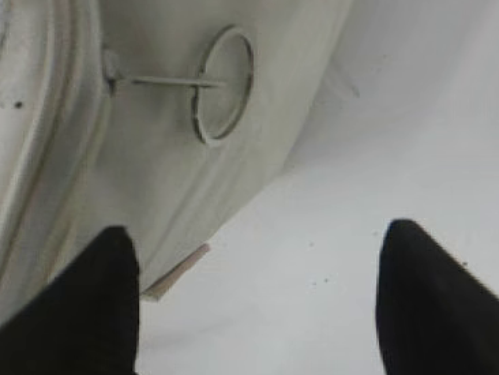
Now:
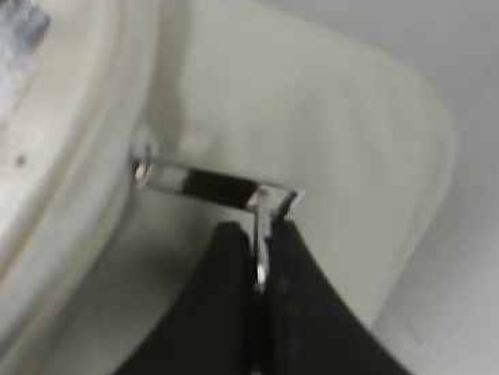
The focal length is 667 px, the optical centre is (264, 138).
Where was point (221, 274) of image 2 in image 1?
on the gripper
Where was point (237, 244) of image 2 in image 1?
on the gripper
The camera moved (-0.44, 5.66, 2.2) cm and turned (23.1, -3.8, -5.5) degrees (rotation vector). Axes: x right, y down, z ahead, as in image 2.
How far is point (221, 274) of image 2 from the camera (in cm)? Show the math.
Same point in image 1: it moves with the camera, so can't triangulate
Depth ~ 9.7 cm
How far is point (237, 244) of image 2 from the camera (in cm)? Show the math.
Same point in image 1: it moves with the camera, so can't triangulate
Depth ~ 10.7 cm
